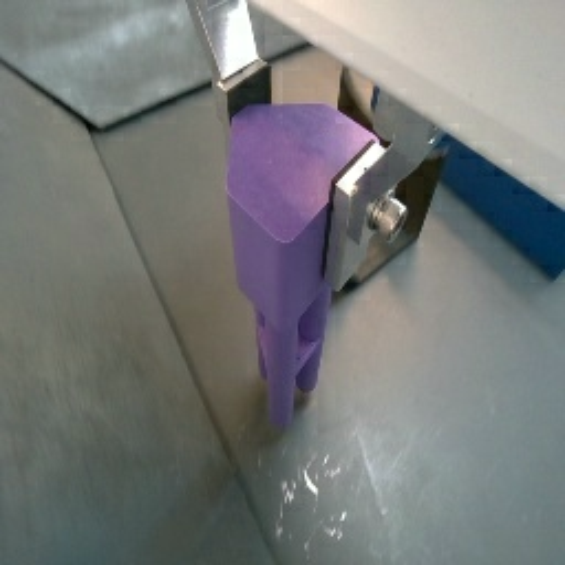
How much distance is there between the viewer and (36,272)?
0.216m

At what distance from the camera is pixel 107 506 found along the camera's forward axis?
0.158 m

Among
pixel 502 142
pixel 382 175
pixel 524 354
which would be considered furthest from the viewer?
pixel 524 354

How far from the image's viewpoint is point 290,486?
0.224 m

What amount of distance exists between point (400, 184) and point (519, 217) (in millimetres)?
108

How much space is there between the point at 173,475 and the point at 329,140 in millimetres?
155

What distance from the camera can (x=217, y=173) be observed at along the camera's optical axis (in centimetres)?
36.8

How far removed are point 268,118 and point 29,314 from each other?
0.163 m

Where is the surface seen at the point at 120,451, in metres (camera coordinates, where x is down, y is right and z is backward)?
(0.066, -0.081, -0.178)

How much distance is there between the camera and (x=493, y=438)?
237mm

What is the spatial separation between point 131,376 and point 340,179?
0.164 meters

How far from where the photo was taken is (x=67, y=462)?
0.522 ft

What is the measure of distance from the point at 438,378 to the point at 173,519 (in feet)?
0.647

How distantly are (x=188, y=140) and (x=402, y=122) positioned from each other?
1.121 ft

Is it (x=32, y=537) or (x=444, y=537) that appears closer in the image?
(x=32, y=537)

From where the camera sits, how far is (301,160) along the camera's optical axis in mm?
121

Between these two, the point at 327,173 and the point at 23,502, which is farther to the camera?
the point at 23,502

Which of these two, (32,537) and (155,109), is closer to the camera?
(32,537)

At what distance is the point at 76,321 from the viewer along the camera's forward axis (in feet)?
0.695

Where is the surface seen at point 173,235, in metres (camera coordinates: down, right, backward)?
(-0.034, -0.098, -0.327)

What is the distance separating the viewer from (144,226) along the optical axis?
33.2 cm

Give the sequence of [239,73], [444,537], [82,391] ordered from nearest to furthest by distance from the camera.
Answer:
1. [239,73]
2. [82,391]
3. [444,537]

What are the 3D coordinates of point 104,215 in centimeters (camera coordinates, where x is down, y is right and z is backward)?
(-4.5, -15.3, -30.7)
